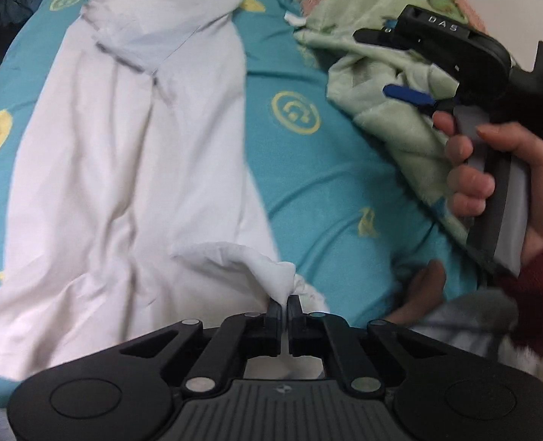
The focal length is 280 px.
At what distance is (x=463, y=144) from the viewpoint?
0.519ft

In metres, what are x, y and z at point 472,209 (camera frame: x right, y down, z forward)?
(0.139, -0.009, 0.160)

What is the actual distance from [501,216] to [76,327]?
32.2cm

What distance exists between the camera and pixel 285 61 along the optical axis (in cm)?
40.7

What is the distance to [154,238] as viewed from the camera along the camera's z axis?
219 millimetres

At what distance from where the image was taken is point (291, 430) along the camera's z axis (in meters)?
0.04

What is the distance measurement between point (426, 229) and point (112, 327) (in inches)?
16.06

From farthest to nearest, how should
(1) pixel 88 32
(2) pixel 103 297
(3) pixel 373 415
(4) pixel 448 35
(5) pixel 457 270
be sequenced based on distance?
1. (5) pixel 457 270
2. (1) pixel 88 32
3. (2) pixel 103 297
4. (4) pixel 448 35
5. (3) pixel 373 415

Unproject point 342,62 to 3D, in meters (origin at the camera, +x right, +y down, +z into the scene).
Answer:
(0.114, -0.263, 0.406)

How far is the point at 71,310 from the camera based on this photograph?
17.3 centimetres

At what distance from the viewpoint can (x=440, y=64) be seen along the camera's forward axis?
163mm

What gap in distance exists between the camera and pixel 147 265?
21.0 centimetres

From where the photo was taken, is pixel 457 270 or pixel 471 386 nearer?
pixel 471 386

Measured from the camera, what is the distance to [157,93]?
0.28 metres

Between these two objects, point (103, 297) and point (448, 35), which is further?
point (103, 297)

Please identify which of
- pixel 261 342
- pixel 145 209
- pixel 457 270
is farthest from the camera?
pixel 457 270

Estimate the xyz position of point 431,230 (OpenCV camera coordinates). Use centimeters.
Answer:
(24.2, 1.4, 37.9)

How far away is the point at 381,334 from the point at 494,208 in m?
0.14

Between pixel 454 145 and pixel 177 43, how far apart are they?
1.103 feet

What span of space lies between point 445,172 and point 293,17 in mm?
455

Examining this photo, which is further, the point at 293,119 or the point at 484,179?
the point at 293,119

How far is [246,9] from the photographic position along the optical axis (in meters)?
0.44

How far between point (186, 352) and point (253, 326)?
0.03 metres
